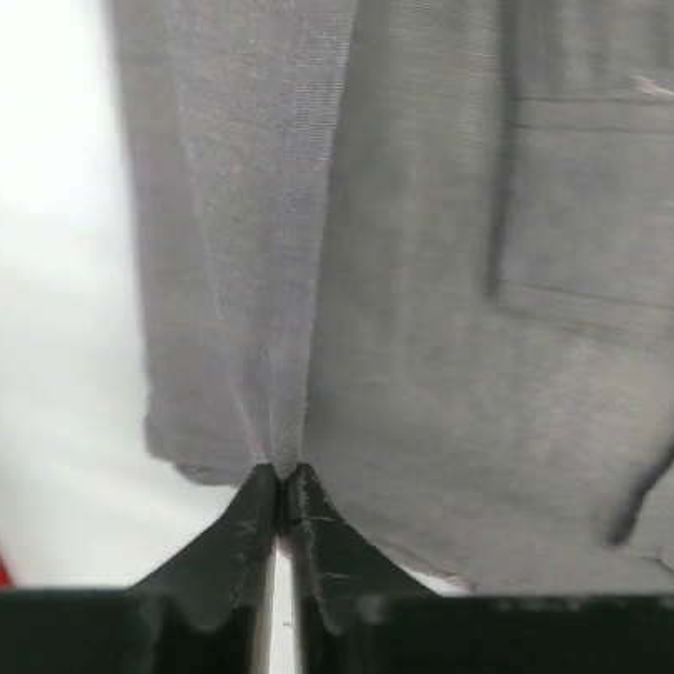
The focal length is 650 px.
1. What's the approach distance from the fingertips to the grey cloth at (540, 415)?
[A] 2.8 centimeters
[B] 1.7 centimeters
[A]
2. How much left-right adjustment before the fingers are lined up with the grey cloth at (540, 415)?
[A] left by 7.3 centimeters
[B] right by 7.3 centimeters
[B]
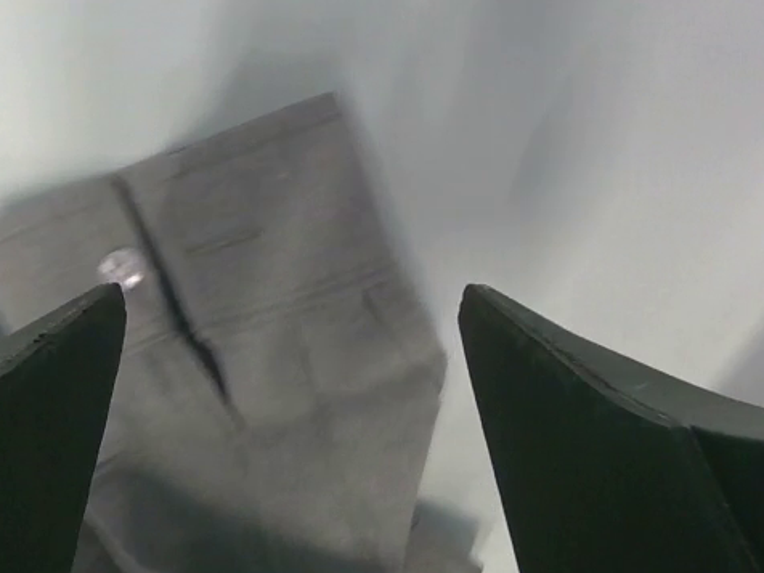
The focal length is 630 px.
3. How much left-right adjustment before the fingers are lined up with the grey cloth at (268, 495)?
left by 0.5 centimeters
